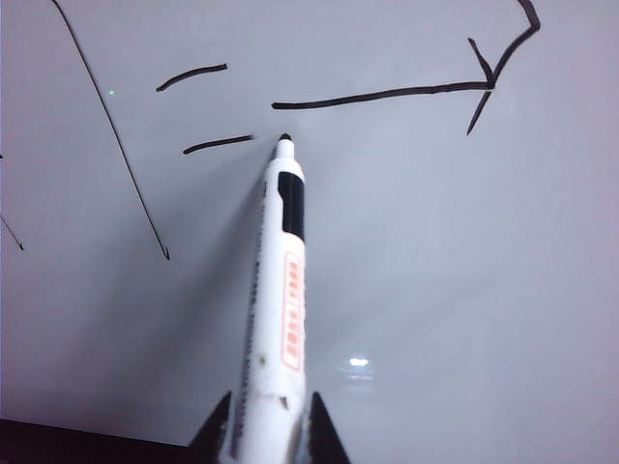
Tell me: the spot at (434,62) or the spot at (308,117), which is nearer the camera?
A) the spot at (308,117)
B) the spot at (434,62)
B
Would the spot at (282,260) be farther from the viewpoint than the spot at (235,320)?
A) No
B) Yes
A
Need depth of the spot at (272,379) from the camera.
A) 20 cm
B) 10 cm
B
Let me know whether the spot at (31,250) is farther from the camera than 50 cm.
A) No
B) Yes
A
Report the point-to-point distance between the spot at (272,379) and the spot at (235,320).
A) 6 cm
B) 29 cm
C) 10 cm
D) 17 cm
D
